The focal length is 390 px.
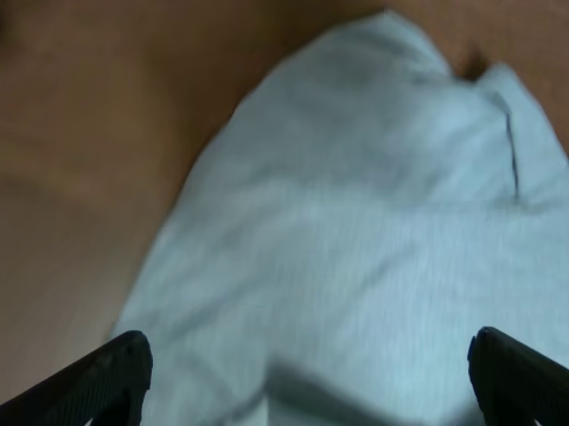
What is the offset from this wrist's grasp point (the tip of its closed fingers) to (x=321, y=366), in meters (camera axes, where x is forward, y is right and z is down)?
(0.129, 0.016, 0.056)

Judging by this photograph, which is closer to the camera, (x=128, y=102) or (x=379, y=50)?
(x=128, y=102)

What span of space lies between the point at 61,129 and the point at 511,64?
26.7cm

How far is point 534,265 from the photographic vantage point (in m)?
0.245

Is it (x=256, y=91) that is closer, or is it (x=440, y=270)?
(x=256, y=91)

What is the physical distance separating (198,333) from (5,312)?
0.305 ft

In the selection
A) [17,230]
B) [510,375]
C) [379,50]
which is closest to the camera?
[510,375]

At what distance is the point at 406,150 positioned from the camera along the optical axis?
229mm

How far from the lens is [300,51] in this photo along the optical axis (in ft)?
0.712

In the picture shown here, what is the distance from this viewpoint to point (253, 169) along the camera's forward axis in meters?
0.215

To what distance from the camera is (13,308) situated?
7.78 inches

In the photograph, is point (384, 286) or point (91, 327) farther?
point (384, 286)

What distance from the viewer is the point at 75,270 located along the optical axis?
0.662 feet

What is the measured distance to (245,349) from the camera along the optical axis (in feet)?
0.710

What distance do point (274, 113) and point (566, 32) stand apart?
0.209 m

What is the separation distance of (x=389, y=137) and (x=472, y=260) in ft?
0.313

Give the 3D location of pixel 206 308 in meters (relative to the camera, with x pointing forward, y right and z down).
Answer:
(0.212, -0.042, 0.052)

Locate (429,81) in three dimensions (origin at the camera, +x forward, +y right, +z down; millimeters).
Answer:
(230, 89, -81)

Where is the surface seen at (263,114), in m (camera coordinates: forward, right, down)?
(0.215, -0.011, -0.055)

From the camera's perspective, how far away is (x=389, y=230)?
228 mm

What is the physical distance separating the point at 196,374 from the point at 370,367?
0.332 ft

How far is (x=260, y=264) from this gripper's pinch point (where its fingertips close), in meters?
0.123

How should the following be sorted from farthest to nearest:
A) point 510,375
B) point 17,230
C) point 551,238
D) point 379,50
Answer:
1. point 551,238
2. point 379,50
3. point 17,230
4. point 510,375

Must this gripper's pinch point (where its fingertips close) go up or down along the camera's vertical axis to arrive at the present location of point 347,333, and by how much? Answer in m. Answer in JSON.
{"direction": "down", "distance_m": 0.037}

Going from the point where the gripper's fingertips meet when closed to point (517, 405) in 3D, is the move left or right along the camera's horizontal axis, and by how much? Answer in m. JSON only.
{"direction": "right", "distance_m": 0.042}

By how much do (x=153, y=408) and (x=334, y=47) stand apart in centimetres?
22.3

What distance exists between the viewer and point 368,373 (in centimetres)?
22.8
